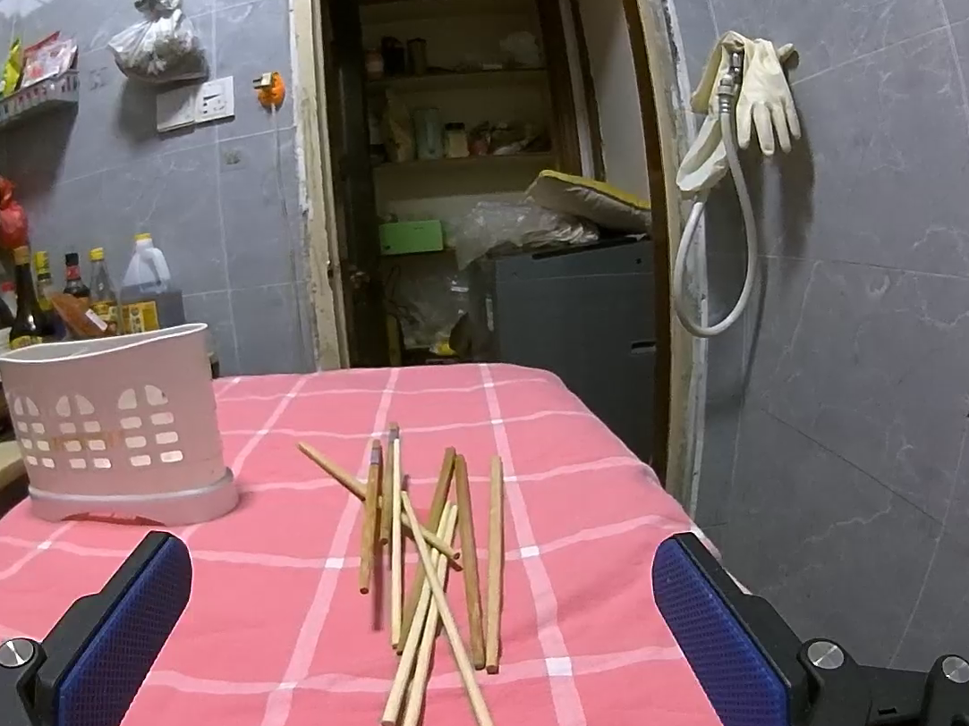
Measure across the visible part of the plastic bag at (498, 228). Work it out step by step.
Actual size ≈ 34.0 cm
Edge pixels: (450, 238), (569, 215)
Apparent size = √((569 - 450)² + (238 - 215)²) = 121 px
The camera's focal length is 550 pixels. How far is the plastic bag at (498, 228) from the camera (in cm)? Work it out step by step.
Depth = focal length · actual size / apparent size = 550 · 34.0 / 121 = 154.5 cm
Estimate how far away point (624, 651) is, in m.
0.186
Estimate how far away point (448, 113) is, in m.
2.118
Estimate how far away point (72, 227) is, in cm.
98.7
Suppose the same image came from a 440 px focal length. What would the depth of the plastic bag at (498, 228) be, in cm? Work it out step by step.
Depth = focal length · actual size / apparent size = 440 · 34.0 / 121 = 123.6 cm
